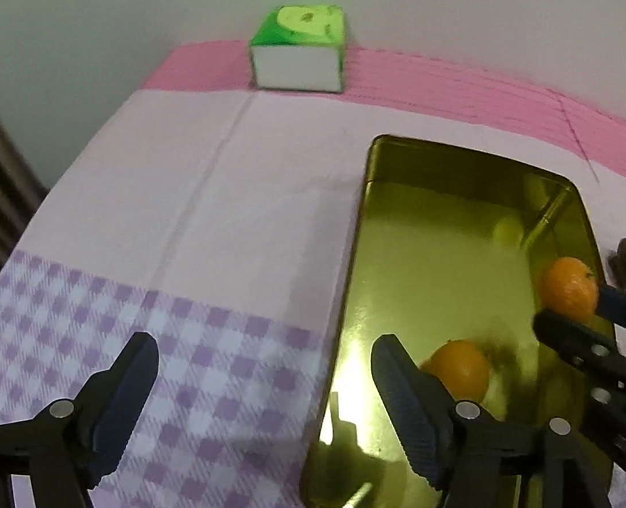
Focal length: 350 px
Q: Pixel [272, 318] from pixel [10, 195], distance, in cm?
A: Around 102.1cm
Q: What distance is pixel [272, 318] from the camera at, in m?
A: Around 0.212m
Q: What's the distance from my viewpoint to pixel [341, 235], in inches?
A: Around 9.8in
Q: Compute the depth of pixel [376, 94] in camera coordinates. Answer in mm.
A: Around 354mm
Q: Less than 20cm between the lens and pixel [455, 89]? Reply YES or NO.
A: NO
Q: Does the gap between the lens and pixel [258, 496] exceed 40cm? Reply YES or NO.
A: NO
